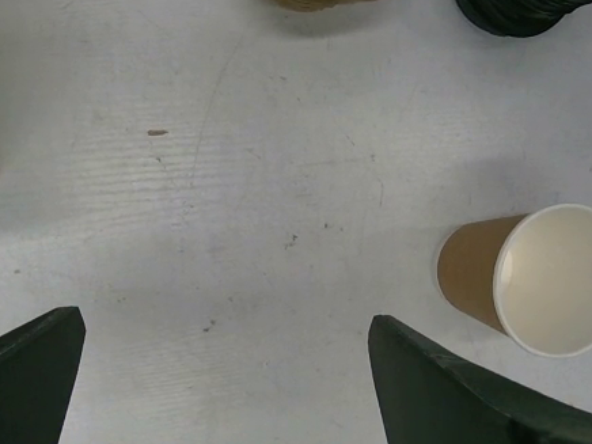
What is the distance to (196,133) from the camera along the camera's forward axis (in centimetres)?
34.6

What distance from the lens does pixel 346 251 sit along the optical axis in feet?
1.23

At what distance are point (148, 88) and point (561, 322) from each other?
0.973 feet

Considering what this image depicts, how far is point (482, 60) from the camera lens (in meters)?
0.40

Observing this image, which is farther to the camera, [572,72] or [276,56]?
[572,72]

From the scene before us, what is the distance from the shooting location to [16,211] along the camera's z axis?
1.037 ft

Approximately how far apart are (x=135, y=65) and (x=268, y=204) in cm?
12.2

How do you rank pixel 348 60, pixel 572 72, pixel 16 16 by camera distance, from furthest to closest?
pixel 572 72 > pixel 348 60 > pixel 16 16

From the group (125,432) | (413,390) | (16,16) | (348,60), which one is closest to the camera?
(413,390)

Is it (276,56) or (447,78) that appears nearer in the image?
(276,56)

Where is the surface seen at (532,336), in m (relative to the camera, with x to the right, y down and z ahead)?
(0.143, 0.070, 0.334)

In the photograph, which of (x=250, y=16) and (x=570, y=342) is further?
(x=250, y=16)

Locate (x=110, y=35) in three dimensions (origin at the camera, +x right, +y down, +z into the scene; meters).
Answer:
(-0.115, -0.116, 0.330)

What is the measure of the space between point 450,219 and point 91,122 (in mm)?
254

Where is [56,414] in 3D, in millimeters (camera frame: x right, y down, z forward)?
(-59, 48, 124)

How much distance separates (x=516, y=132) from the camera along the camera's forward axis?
1.342ft

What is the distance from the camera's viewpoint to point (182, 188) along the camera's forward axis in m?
0.34

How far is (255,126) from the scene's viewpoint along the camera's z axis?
14.04 inches

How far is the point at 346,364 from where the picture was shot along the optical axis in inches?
14.83

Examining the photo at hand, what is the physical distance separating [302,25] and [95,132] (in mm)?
152

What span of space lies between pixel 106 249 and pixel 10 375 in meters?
0.24

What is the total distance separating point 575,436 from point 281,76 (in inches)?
12.57

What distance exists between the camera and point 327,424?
1.226ft
